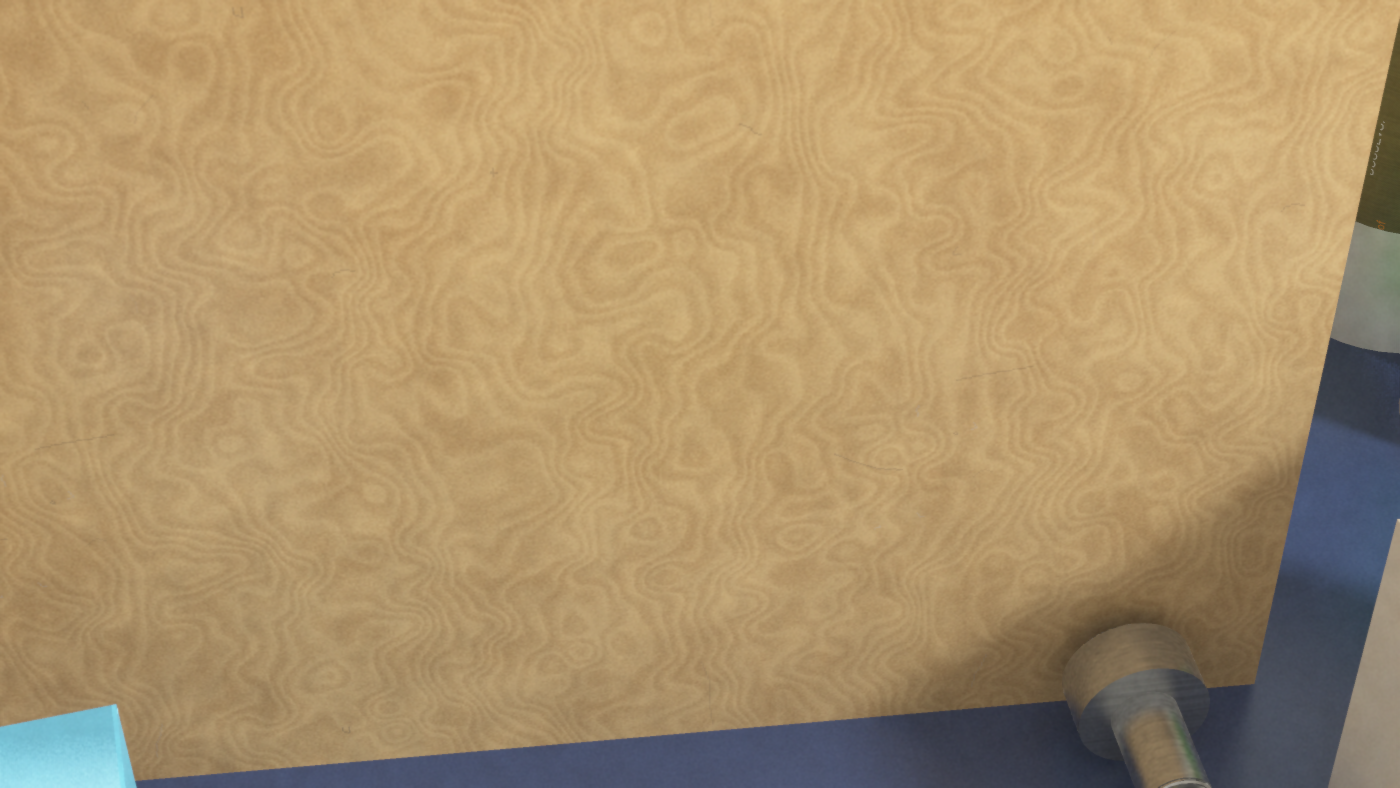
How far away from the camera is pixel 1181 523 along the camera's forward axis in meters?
0.516

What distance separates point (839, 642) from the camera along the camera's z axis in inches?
20.81

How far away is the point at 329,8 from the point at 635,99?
0.058 metres

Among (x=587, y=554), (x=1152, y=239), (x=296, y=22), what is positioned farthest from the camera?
(x=587, y=554)

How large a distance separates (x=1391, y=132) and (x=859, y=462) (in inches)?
7.93

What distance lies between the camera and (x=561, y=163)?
0.437 meters

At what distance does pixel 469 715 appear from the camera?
0.530 meters

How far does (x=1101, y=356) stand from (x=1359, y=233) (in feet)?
0.585

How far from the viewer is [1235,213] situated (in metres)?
0.462

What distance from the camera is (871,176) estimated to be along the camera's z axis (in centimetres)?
44.6

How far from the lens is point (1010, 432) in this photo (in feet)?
1.617

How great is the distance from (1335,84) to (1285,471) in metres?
0.100

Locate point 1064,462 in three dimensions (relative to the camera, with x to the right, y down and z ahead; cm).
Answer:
(7.8, 1.5, 50.0)

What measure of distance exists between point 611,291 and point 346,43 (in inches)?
2.95

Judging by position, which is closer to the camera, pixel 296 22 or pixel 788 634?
pixel 296 22

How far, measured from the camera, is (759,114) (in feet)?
1.425

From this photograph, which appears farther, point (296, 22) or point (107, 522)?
point (107, 522)

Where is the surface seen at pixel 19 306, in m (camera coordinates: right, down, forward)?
(-0.129, -0.017, 0.444)

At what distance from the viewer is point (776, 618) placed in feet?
1.710

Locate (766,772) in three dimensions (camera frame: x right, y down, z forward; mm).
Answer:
(15, 86, 533)

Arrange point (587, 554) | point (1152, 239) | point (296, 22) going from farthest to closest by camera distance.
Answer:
1. point (587, 554)
2. point (1152, 239)
3. point (296, 22)

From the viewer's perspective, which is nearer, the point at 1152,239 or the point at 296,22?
the point at 296,22

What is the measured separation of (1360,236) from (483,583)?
0.886 ft
